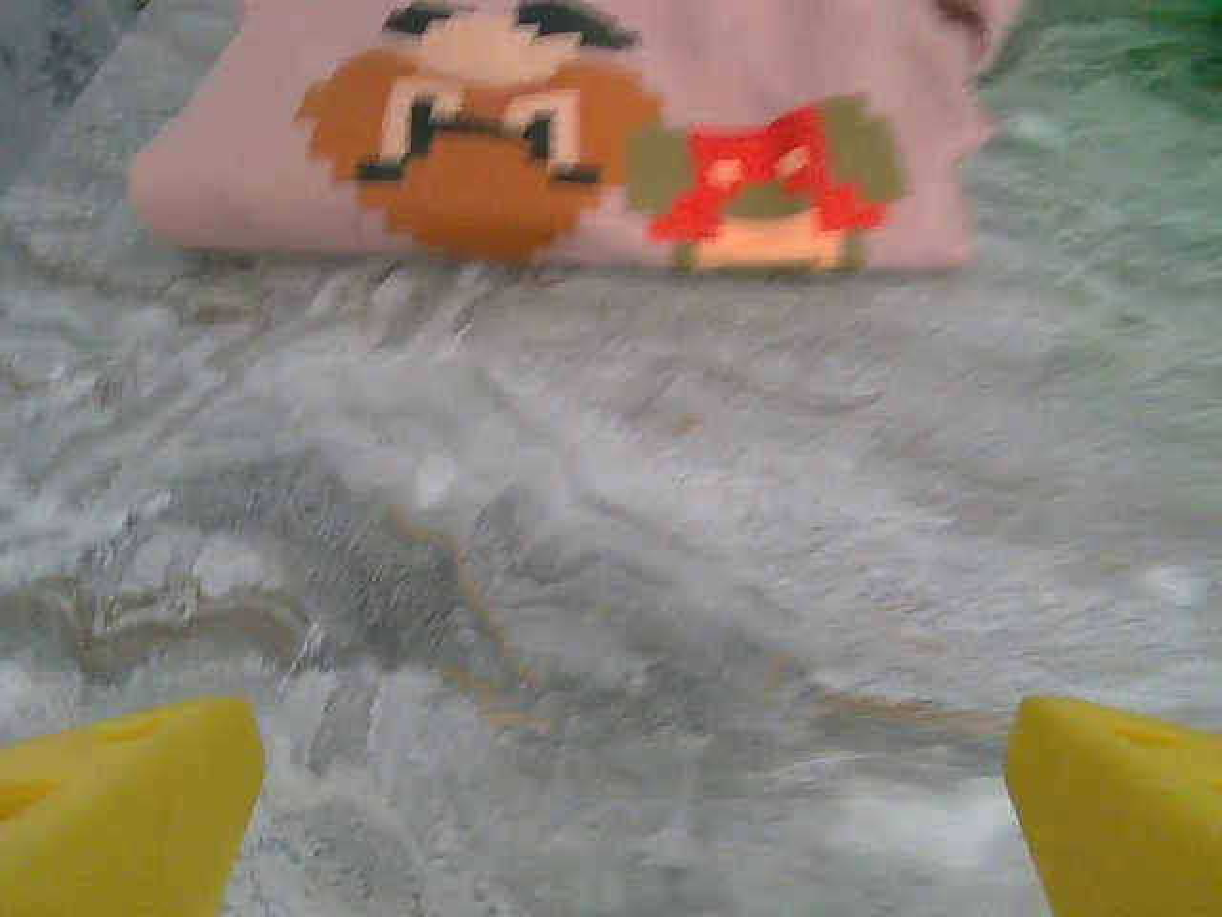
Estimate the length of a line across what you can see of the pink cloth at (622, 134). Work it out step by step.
Physical size ≈ 24.6 cm
Opposite edges: (159, 134), (988, 134)
Size in the image = 988 − 159 = 829 px
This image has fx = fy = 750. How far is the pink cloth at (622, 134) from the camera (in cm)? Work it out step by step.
Depth = focal length × physical size ÷ size in the image = 750 × 24.6 ÷ 829 = 22.3 cm
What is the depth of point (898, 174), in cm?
21.3
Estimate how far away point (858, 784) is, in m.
0.151
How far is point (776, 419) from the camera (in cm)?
19.9
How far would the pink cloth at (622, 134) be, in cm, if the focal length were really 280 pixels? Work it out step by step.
Depth = focal length × physical size ÷ size in the image = 280 × 24.6 ÷ 829 = 8.3 cm
